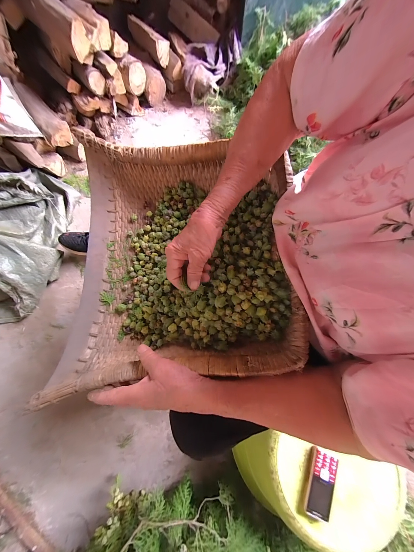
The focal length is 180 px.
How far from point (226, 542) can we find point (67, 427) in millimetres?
537

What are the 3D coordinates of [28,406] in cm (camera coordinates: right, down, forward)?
(-27.4, 20.0, 27.7)

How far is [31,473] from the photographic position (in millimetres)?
565

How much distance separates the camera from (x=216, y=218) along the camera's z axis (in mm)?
246

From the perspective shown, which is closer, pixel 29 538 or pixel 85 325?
pixel 85 325

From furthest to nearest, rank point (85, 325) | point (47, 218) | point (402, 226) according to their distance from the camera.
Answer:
point (47, 218) → point (85, 325) → point (402, 226)

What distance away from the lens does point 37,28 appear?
0.626 meters

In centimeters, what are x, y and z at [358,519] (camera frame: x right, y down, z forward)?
(32.1, 51.6, 38.3)

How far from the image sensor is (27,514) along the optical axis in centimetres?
53.3

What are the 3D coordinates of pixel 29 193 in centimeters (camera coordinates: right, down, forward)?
(-63.4, -29.6, 64.8)

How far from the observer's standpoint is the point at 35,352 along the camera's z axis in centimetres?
64.8

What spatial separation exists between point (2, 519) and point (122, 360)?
71.9 centimetres

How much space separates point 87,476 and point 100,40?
147.0cm

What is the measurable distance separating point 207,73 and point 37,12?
2.011ft

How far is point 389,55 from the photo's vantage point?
14.9cm

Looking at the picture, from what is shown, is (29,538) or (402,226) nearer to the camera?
(402,226)

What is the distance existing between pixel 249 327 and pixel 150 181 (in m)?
0.366

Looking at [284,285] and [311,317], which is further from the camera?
[284,285]

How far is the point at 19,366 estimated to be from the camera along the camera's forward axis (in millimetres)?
636

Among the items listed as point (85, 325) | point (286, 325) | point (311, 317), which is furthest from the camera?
point (85, 325)

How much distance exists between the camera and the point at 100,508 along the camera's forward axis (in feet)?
1.829

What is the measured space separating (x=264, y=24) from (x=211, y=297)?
4.175ft

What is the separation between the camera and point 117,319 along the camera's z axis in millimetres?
366
